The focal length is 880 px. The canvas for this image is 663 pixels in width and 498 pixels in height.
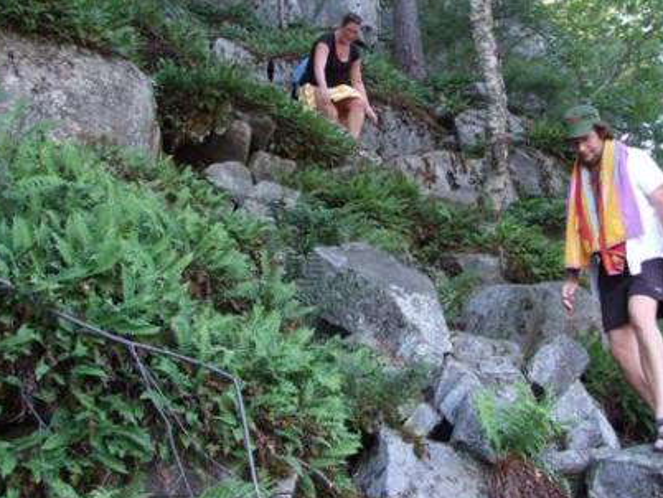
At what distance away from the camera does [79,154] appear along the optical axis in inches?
252

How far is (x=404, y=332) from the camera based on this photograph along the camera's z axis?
20.3 ft

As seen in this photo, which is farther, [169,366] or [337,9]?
[337,9]

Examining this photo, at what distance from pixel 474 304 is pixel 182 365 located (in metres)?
3.95

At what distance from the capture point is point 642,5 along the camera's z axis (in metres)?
8.76

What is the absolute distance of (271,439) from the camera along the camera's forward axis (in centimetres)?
442

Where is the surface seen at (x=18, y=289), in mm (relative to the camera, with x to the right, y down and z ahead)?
(-1414, 176, 4228)

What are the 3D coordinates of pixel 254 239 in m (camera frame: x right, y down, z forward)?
(-0.57, -0.08, 6.78)

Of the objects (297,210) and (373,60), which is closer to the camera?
(297,210)

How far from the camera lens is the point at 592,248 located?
5.95 metres

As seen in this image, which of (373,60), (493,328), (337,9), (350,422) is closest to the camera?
(350,422)

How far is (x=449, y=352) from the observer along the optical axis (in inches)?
252

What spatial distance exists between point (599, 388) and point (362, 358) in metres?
2.49

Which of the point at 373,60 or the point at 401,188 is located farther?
the point at 373,60

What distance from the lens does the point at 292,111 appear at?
1030 cm

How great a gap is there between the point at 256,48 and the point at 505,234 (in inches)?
252

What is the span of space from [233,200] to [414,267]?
1.81m

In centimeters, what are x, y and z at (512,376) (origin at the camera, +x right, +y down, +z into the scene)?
(128, 90, 619)

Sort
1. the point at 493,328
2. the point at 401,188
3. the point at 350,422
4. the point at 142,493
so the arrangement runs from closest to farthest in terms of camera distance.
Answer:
the point at 142,493 → the point at 350,422 → the point at 493,328 → the point at 401,188

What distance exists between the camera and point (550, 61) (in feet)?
48.9

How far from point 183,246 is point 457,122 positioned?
9.03 m

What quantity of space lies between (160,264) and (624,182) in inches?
122

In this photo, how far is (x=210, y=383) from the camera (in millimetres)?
4405
